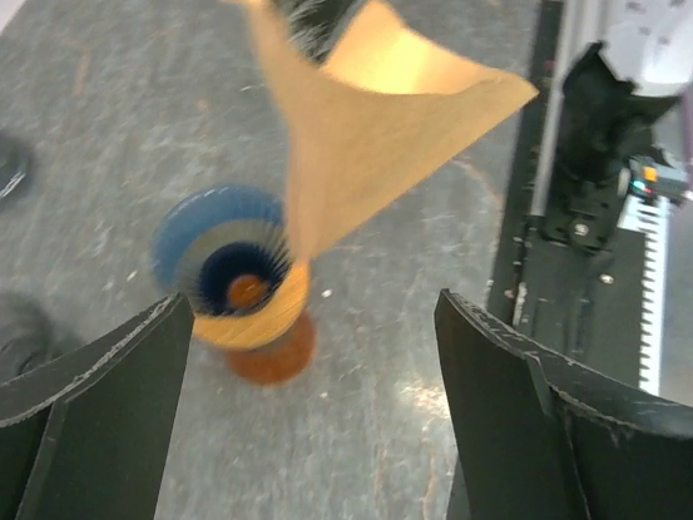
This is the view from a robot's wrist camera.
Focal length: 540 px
Q: Which way should the end effector shift to line up with the brown paper coffee filter at pixel (351,171), left or right?
A: right
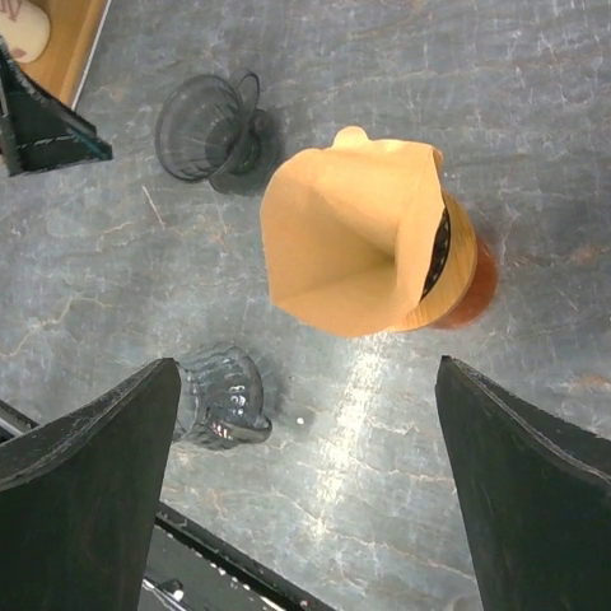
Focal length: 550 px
Q: Which way should the end effector shift to line up with the tan paper coffee filter at pixel (350,213), left or right?
A: right
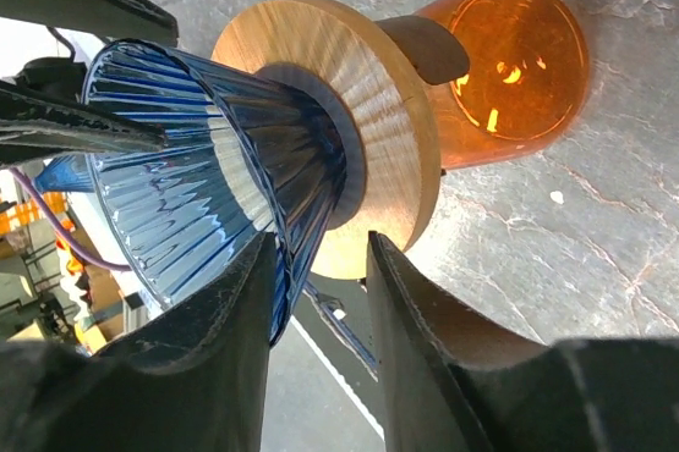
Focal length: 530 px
Q: Which way should the end effector shift to line up with the orange carafe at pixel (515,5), left or right?
A: right
